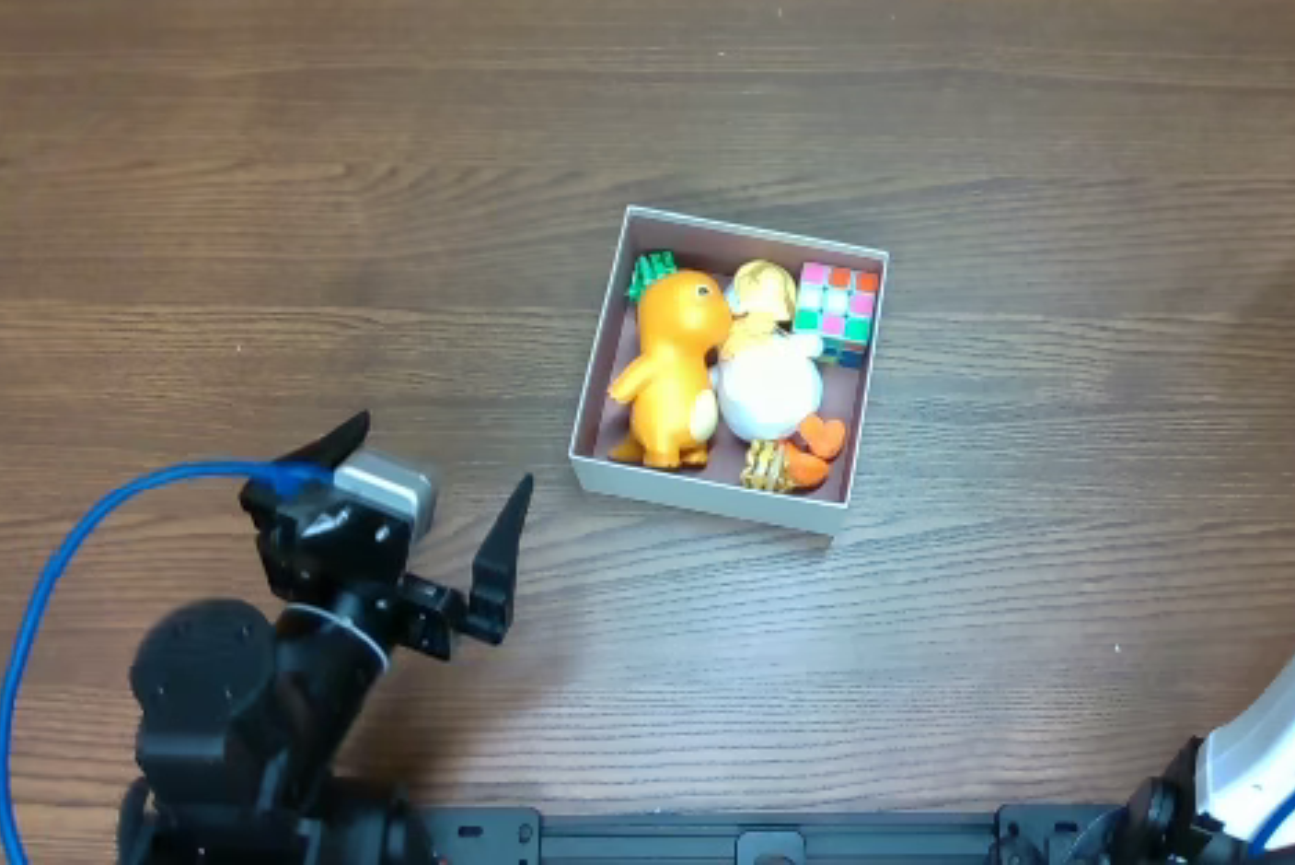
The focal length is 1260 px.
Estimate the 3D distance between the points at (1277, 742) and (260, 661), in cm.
48.7
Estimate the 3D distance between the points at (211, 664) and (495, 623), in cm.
16.8
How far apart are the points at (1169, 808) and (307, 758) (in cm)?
46.5
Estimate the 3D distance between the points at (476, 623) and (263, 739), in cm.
14.8
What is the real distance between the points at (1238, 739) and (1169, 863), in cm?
8.7
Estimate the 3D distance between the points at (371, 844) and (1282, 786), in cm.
48.0
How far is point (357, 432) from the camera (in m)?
0.696
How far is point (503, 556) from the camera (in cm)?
63.3
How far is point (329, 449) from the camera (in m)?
0.668
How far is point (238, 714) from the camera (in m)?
0.505
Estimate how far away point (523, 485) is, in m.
0.682
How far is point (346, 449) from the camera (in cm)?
69.4
